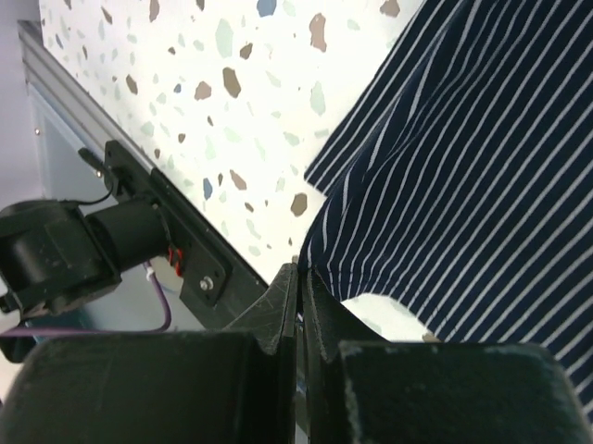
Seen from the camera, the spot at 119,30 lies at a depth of 31.4 cm.
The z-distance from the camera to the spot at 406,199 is 20.0 cm.
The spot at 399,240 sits 21.0 cm from the camera.
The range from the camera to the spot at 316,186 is 23.9 cm.
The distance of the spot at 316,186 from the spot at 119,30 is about 23.5 cm.
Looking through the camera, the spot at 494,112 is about 16.2 cm away.
